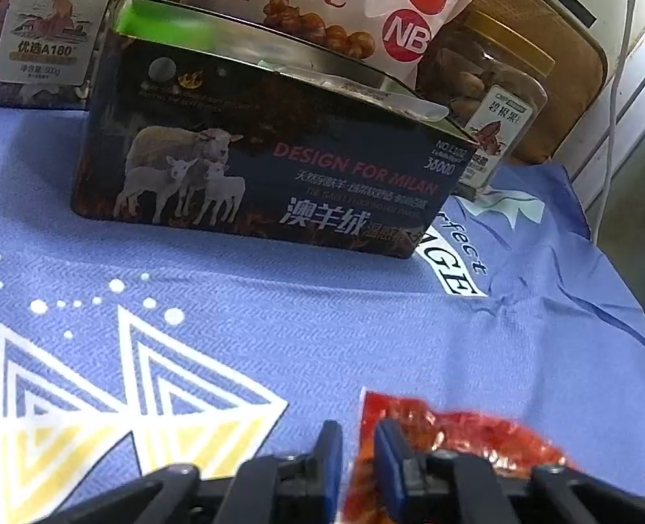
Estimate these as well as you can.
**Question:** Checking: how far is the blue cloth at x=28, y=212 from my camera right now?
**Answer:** 18.5 centimetres

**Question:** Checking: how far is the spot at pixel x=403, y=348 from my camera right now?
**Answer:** 22.2 centimetres

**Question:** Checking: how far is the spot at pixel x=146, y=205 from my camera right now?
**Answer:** 21.5 centimetres

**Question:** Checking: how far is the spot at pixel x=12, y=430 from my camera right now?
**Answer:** 11.4 centimetres

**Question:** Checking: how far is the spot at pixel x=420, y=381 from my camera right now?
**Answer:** 21.0 centimetres

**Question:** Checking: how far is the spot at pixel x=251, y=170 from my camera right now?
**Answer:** 22.5 centimetres

